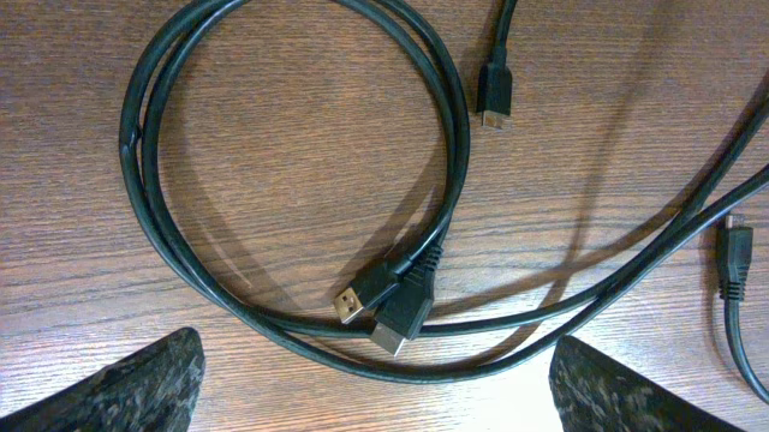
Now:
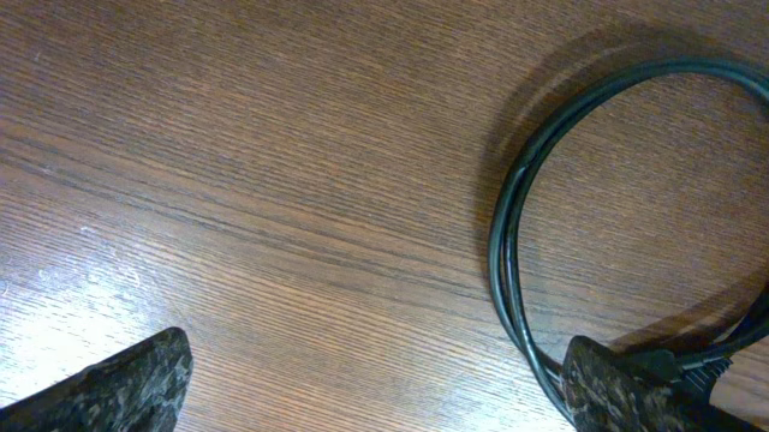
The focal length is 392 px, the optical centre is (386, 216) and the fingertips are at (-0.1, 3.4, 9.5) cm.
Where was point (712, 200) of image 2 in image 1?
[358, 106]
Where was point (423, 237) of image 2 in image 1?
[99, 249]
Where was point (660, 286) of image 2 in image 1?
[354, 203]
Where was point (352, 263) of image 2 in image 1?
[41, 303]
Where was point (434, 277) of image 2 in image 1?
[132, 283]
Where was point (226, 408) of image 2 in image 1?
out of view
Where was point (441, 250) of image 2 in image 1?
[124, 254]
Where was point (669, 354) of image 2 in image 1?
[385, 265]
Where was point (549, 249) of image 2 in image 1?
[229, 211]
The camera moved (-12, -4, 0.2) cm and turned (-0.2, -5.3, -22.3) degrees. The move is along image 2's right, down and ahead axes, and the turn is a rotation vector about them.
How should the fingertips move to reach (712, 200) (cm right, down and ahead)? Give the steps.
Same point in image 1: (358, 106)
Lens distortion: small
Without the rotation = (358, 106) rotated by (0.2, 5.3, 22.3) degrees = (438, 109)
Shift in x = 438 - 712 = -274 px
Pixels from centre = 438 - 386 = 52 px
Depth = (focal length * move right - pixels from centre * move ahead) / shift = (392 * (-12) - 52 * 0.2) / (-274) = (-4704 - 10.4) / (-274) = -4714.4 / (-274) = 17.2 cm
Right of the camera ~ 14.6 cm
Down from the camera ~ -0.7 cm
Offset = (right, down, depth) - fingertips = (14.6, -0.7, 17.2) - (-0.1, 3.4, 9.5) = (14.7, -4.1, 7.7) cm
Between the fingers? no
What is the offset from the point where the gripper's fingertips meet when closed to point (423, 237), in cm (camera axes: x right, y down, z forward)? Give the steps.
Same point in image 1: (99, 249)
Lens distortion: small
Without the rotation = (99, 249) rotated by (0.2, 5.3, 22.3) degrees = (159, 148)
Shift in x = 159 - 423 = -264 px
Pixels from centre = 159 - 386 = -227 px
Depth = (focal length * move right - pixels from centre * move ahead) / shift = (392 * (-12) - (-227) * 0.2) / (-264) = (-4704 - (-45.4)) / (-264) = -4658.6 / (-264) = 17.6 cm
Right of the camera = (x - centre x) * depth / focal length = (423 - 386) * 17.6 / 392 = 1.7 cm
Down from the camera = (y - centre y) * depth / focal length = (237 - 216) * 17.6 / 392 = 0.9 cm
Offset = (right, down, depth) - fingertips = (1.7, 0.9, 17.6) - (-0.1, 3.4, 9.5) = (1.8, -2.5, 8.1) cm
Between the fingers? no
